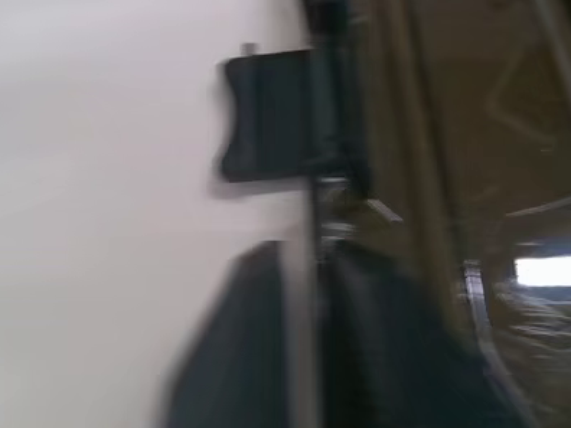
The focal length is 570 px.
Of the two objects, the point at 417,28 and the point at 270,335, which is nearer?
the point at 270,335

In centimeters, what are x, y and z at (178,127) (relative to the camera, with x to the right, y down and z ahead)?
(-2.4, -1.9, 12.7)

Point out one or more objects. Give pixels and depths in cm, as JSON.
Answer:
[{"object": "lid", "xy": [541, 198], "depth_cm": 10.6}]

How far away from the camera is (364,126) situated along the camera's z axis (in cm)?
11.7

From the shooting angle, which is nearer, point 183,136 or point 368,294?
point 368,294

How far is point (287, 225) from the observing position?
10.8 centimetres

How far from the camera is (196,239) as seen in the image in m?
0.112

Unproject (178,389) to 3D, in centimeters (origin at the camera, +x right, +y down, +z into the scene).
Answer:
(-1.3, 2.1, 6.6)

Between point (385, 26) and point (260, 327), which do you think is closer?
point (260, 327)

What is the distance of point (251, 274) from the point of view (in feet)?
0.286

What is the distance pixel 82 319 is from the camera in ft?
0.347

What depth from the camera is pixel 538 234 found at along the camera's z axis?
103 mm

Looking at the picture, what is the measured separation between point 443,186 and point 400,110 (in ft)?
0.064

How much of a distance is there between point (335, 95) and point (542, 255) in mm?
50

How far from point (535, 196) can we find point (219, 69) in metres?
0.073

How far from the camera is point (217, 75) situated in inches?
5.20

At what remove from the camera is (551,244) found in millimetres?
102
